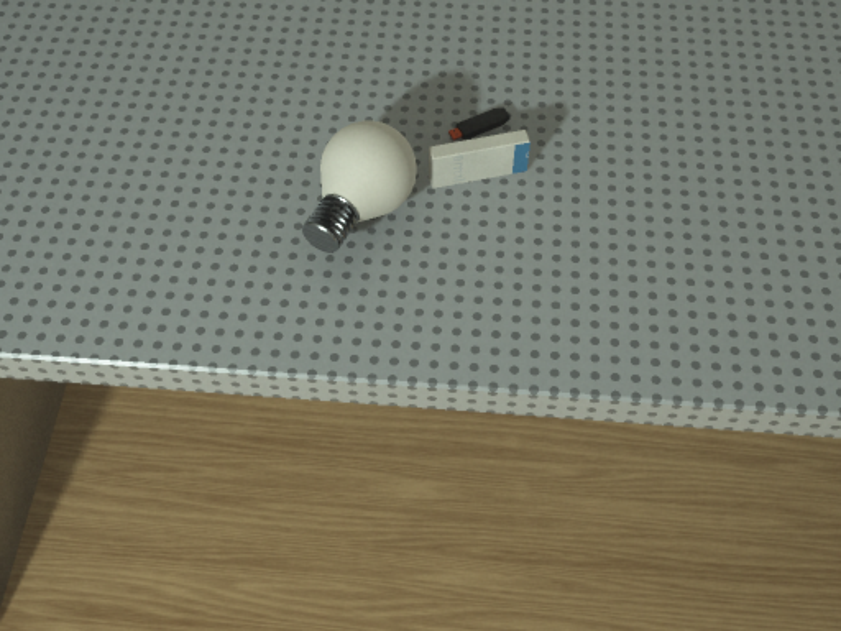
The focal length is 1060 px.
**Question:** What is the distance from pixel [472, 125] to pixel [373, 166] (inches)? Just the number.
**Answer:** 4

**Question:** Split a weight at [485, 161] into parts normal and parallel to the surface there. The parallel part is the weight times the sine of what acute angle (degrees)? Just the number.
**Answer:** 90

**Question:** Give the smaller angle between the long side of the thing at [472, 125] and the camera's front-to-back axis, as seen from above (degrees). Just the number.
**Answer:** 63

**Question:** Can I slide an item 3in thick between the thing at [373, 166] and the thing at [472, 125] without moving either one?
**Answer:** No

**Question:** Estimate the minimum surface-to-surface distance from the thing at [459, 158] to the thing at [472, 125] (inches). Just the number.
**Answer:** 1

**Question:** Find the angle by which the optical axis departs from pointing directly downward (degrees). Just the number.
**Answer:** 32

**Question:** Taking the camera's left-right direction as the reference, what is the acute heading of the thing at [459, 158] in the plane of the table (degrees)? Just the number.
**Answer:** 13

